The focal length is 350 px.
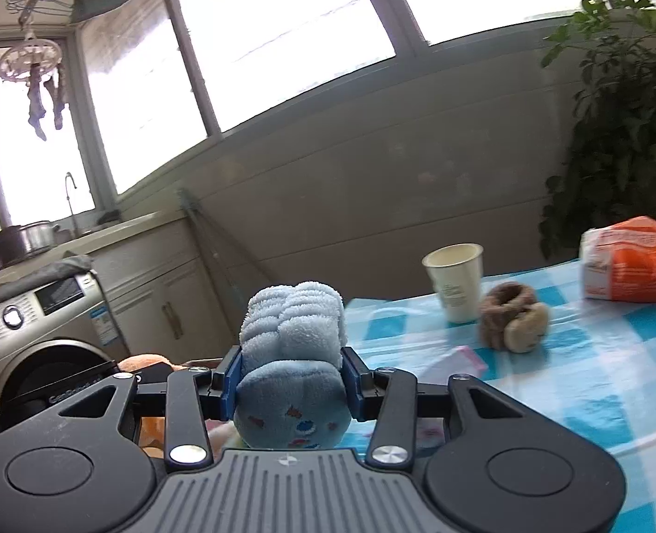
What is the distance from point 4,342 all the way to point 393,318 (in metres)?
0.905

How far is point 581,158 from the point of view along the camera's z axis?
640mm

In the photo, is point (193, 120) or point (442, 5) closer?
point (442, 5)

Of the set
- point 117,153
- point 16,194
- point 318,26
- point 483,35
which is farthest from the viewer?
point 117,153

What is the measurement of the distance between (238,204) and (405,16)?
0.870 m

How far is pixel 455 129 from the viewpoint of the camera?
2.825 ft

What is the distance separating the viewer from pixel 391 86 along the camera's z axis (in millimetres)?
890

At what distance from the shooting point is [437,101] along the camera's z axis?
33.58 inches

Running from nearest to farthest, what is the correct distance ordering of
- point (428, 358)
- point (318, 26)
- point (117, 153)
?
point (428, 358) < point (318, 26) < point (117, 153)

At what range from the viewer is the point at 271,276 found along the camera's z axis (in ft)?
4.161

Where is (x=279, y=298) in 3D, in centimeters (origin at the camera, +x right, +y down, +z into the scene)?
(-2.0, 1.3, 14.5)

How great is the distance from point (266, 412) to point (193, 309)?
1.286 meters

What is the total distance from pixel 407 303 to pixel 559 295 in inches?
8.92

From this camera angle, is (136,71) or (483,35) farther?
(136,71)

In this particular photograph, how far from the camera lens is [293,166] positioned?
1.098 m

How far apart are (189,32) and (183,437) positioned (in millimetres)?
1494

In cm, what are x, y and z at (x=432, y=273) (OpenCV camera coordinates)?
(12.4, 0.8, 39.5)

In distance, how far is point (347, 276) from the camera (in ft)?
3.757

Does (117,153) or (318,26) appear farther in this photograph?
(117,153)

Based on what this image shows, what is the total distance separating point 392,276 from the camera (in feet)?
3.563

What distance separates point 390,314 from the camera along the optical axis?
497 millimetres

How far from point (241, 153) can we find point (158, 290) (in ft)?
1.905

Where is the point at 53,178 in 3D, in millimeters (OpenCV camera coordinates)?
(-1321, -445, 1250)
